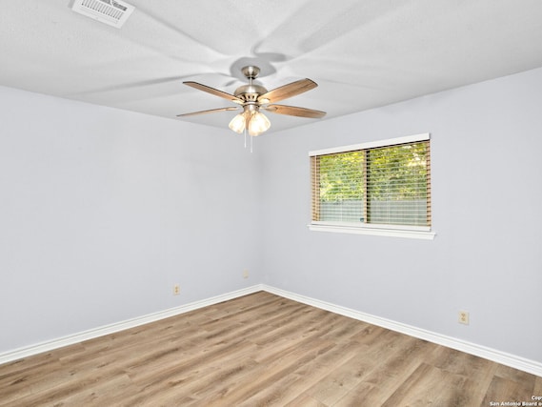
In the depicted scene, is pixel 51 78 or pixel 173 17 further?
pixel 51 78

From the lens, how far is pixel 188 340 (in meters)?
3.07

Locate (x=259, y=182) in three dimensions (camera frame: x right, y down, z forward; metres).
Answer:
(-0.17, -0.31, 4.70)

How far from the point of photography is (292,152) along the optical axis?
430 centimetres

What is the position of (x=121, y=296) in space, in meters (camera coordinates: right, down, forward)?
(-1.59, 0.99, 3.33)

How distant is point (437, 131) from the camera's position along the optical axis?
297cm

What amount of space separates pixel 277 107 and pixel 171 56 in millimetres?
830

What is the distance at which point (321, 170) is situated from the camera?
4072mm

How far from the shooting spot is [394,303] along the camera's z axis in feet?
10.8

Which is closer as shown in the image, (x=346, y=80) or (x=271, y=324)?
(x=346, y=80)

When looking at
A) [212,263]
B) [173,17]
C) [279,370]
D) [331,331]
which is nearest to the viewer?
[173,17]

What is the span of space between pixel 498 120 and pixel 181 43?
2552 mm

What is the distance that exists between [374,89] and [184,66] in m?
1.66

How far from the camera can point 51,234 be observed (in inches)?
114

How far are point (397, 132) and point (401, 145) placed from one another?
5.3 inches

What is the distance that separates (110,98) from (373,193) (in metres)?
2.88

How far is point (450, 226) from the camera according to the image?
291 cm

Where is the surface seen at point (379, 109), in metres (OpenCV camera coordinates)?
(1.16, -1.01, 3.39)

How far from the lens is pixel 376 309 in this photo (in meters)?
3.43

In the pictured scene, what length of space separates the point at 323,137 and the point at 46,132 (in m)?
2.92

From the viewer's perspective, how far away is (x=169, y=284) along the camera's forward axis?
3.71 meters

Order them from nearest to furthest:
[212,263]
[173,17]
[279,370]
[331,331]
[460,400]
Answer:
[173,17], [460,400], [279,370], [331,331], [212,263]

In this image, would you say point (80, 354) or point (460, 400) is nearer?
point (460, 400)
